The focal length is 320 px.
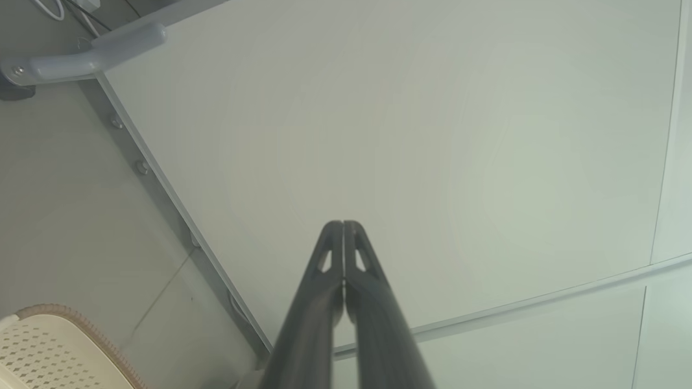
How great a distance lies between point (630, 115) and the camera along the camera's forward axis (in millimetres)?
654

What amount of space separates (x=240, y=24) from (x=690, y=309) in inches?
55.45

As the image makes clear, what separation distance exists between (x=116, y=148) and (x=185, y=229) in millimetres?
267

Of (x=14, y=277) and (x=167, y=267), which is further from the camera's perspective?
(x=167, y=267)

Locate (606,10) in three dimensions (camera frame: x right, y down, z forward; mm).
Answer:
(486, -344, 564)

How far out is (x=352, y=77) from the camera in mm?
632

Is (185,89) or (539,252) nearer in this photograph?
(185,89)

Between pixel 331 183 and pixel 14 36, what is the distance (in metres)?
0.656

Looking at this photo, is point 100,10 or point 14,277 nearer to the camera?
point 14,277

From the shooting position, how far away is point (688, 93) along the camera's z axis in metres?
0.628

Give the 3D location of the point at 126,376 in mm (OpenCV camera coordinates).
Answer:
(-289, 240, 415)

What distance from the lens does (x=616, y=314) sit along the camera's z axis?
0.901 meters

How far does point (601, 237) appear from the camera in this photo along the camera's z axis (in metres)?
0.805

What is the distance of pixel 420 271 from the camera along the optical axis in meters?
0.868

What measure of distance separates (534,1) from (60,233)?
0.930 metres

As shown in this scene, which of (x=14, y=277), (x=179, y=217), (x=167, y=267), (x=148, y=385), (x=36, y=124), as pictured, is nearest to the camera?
(x=14, y=277)

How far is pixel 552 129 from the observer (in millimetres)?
675

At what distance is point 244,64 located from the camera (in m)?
0.621

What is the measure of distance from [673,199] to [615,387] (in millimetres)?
716

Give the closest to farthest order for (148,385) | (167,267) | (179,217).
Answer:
(148,385) < (167,267) < (179,217)

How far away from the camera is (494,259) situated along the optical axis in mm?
843

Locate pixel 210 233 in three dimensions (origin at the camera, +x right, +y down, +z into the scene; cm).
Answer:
(-34.4, 9.9, 81.2)

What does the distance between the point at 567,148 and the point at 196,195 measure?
2.811ft
